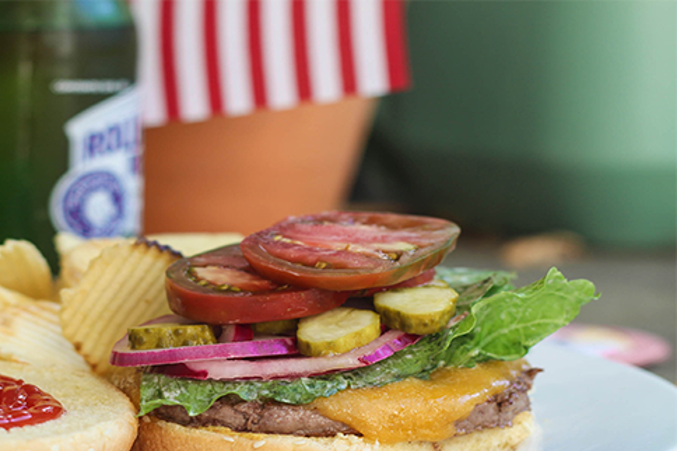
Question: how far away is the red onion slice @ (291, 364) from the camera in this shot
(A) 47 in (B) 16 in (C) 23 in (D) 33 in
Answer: (B)

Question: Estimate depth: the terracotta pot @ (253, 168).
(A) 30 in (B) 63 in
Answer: (A)

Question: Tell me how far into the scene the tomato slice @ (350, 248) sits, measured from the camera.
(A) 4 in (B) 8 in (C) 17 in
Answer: (C)

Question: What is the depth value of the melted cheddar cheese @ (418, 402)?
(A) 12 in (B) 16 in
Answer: (B)

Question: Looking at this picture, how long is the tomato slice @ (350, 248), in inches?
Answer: 2 in

